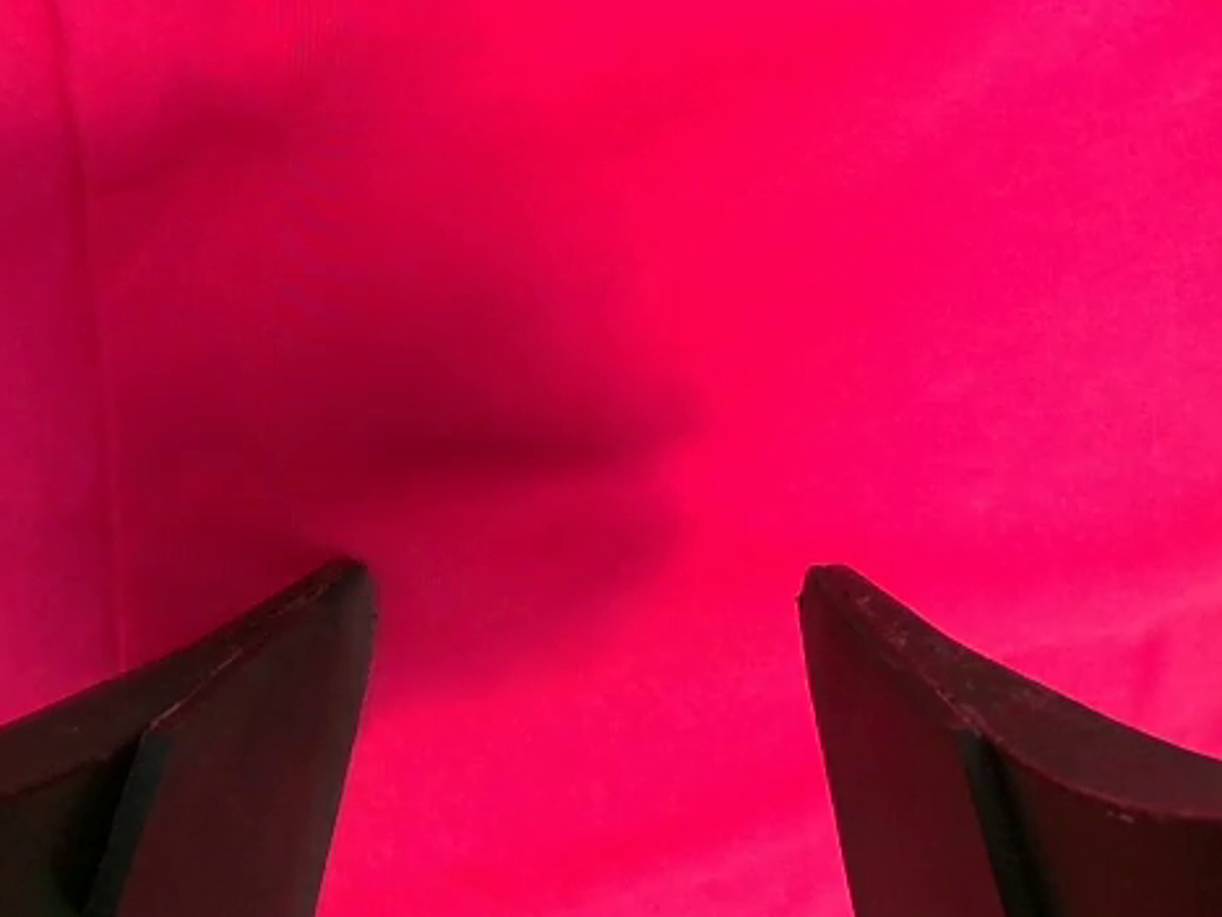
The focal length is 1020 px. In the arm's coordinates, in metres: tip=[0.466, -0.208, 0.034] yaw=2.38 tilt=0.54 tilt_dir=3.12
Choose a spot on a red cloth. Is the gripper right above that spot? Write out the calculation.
Red cloth: at (597, 230)
Spot straight below the gripper: (557, 536)
Error right in the picture ≈ 0.007 m
Error up in the picture ≈ 0.048 m
Picture right, in the arm's axes = (cos(yaw), sin(yaw)) = (cos(2.38), sin(2.38)) = (-0.724, 0.690)
Picture up, in the arm's axes = (-sin(yaw), cos(yaw)) = (-0.690, -0.724)
Move = error right × picture right + error up × picture up = 0.007 × (-0.724, 0.690) + 0.048 × (-0.690, -0.724) = (-0.038, -0.030) m
Goal = tip + move = (0.466, -0.208) + (-0.038, -0.030) = (0.428, -0.238) m
Distance to move = √((-0.038)² + (-0.030)²) = 0.048 m
Lined up (within 0.02 m)? 0.048 ≥ 0.02, so no
